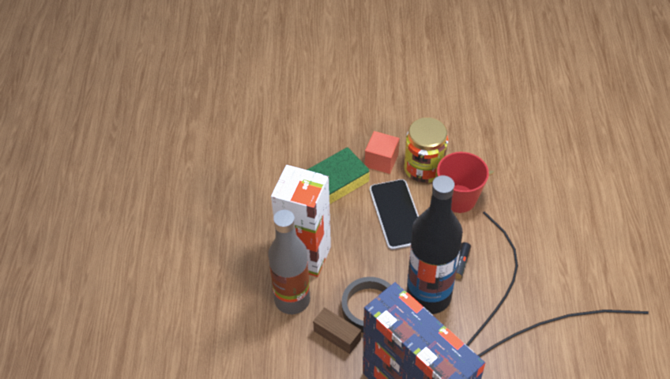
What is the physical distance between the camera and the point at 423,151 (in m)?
1.575

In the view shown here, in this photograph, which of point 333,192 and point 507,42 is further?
point 507,42

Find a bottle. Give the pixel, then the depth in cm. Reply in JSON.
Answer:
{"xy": [288, 266], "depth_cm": 137.2}

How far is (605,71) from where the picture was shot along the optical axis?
5.939ft

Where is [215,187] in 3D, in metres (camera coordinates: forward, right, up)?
(1.647, -0.218, 0.004)

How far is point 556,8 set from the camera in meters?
1.926

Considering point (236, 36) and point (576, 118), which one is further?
point (236, 36)

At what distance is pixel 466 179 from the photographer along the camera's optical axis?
1.623 meters

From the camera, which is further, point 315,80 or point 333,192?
point 315,80

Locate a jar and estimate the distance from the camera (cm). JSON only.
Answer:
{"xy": [425, 148], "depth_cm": 156.7}

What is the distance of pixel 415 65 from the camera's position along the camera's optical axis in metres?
1.829

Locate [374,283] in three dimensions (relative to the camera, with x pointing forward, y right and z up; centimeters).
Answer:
(149.7, 6.5, -15.5)

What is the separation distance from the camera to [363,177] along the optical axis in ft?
5.332

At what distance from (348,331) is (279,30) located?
0.743m

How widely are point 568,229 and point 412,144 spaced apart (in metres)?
0.311

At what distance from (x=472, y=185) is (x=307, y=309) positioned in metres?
0.379

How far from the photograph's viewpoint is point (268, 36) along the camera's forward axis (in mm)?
1886

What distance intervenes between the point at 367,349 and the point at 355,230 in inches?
11.71

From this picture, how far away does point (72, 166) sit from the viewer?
1.682 meters
